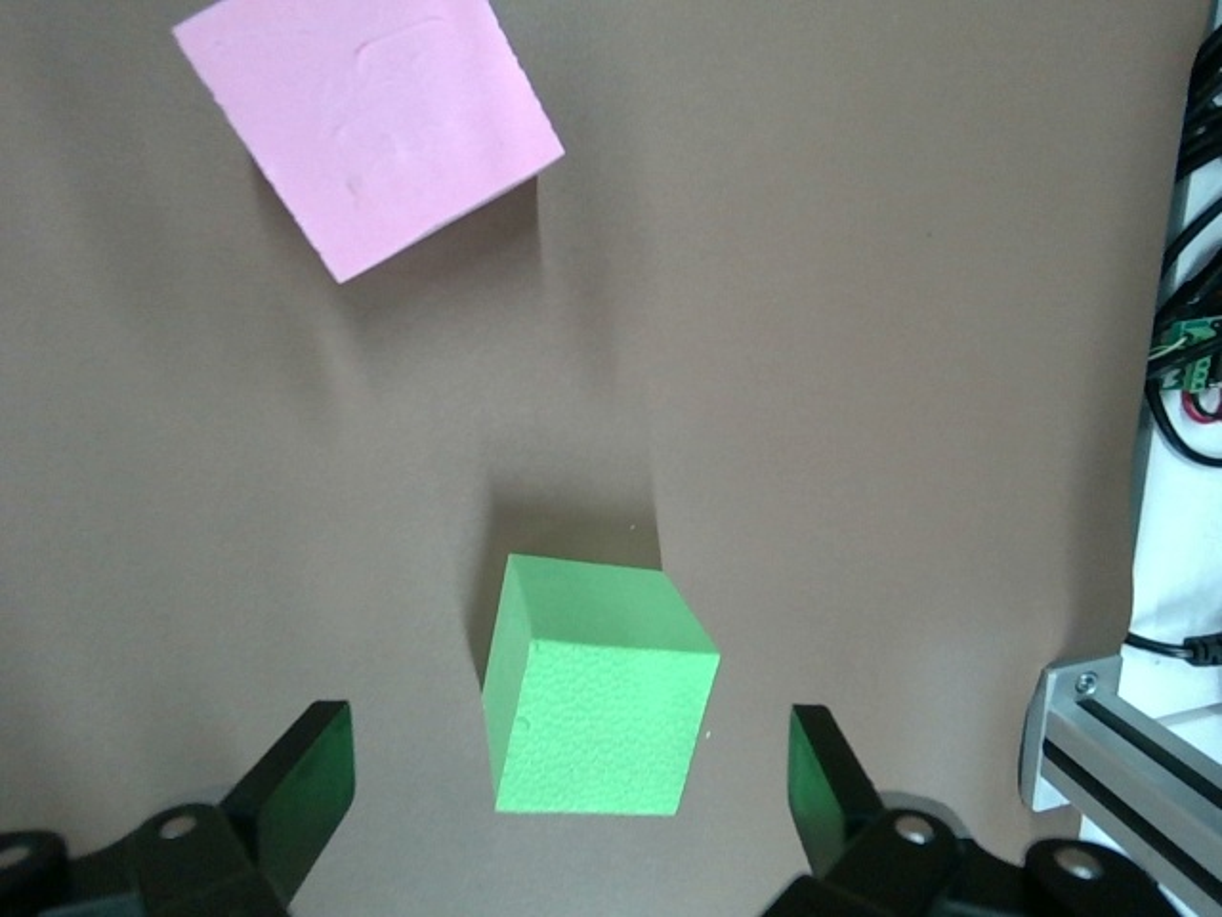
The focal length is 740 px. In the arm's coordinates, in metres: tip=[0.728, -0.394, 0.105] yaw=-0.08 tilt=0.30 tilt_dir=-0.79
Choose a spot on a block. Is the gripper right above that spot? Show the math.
Block: at (600, 660)
Spot straight below the gripper: (535, 621)
Error right in the picture ≈ 0.017 m
Error up in the picture ≈ -0.010 m
Picture right, in the arm's axes = (cos(yaw), sin(yaw)) = (cos(-0.08), sin(-0.08)) = (0.997, -0.080)
Picture up, in the arm's axes = (-sin(yaw), cos(yaw)) = (0.080, 0.997)
Move = error right * picture right + error up * picture up = 0.017 * (0.997, -0.080) + (-0.010) * (0.080, 0.997) = (0.016, -0.011) m
Goal = tip + move = (0.728, -0.394) + (0.016, -0.011) = (0.744, -0.405) m
Length of the move = sqrt(0.016^2 + (-0.011)^2) = 0.019 m
Lined up (within 0.02 m)? 0.019 < 0.02, so yes
